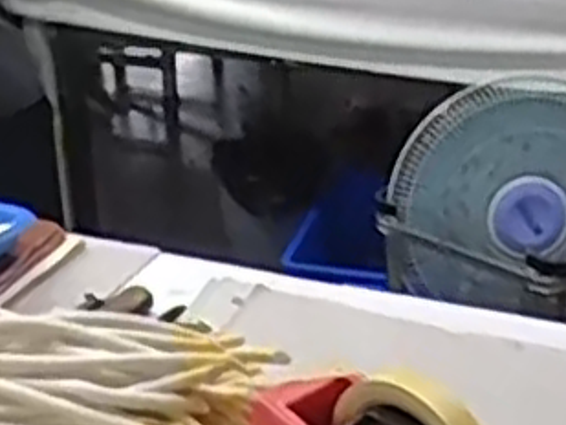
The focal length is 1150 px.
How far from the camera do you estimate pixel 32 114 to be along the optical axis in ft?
6.694

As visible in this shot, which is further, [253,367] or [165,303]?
[165,303]

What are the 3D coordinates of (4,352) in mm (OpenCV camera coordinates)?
(-162, 81, 659)

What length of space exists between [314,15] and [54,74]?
0.499 metres

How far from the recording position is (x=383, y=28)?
1900 mm

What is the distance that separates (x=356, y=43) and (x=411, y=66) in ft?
0.326

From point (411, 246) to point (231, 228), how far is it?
25.25 inches

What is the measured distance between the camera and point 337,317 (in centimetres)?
87.4

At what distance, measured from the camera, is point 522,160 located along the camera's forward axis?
1.770m

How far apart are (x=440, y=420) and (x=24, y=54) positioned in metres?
1.645

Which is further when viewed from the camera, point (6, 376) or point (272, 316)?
point (272, 316)

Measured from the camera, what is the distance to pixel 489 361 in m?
0.836

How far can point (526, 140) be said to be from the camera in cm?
174.7

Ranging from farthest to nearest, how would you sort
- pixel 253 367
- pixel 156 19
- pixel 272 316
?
1. pixel 156 19
2. pixel 272 316
3. pixel 253 367

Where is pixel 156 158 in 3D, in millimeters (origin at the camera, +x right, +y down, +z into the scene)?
(-309, -131, 2821)

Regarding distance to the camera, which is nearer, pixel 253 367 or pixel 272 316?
pixel 253 367

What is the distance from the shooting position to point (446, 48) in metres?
1.875

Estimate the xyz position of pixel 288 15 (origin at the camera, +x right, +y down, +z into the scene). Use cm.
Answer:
(0.9, -32.6, 194.8)

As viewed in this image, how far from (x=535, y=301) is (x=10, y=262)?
0.879 meters

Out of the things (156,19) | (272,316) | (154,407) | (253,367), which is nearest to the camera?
(154,407)

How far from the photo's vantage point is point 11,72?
2009 millimetres

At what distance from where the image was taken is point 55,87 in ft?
6.918

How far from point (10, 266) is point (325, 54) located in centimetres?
108.3
